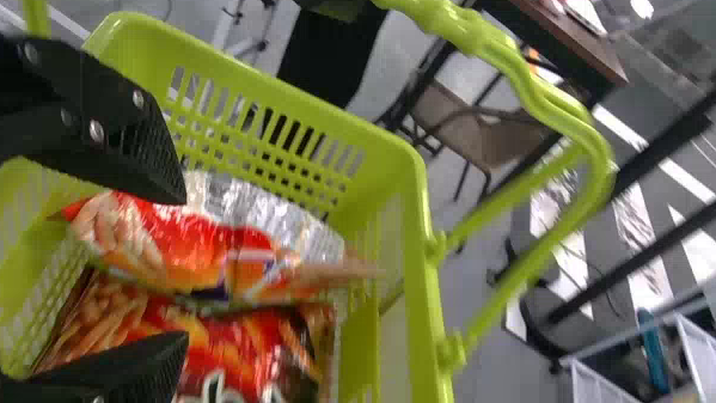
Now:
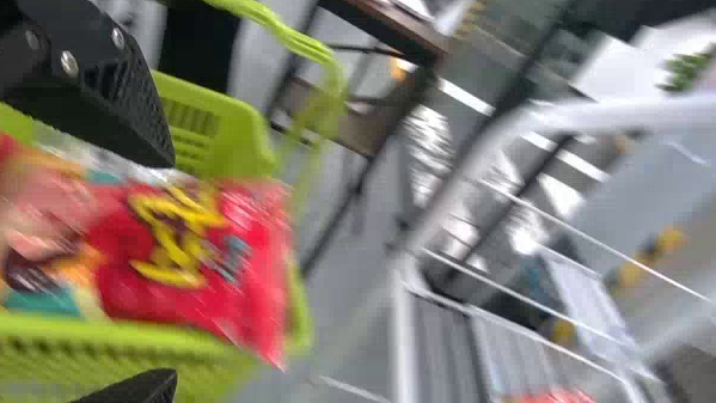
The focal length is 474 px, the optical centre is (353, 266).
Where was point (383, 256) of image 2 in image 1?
[484, 283]
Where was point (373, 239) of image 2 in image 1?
[475, 261]
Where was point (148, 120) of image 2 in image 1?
on the gripper
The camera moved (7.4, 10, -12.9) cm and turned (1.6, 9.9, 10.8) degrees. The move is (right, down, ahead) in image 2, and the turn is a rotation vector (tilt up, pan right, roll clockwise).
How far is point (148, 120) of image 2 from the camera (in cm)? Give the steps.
Match in image 1: it moves with the camera, so can't triangulate
Estimated depth ≈ 14.9 cm
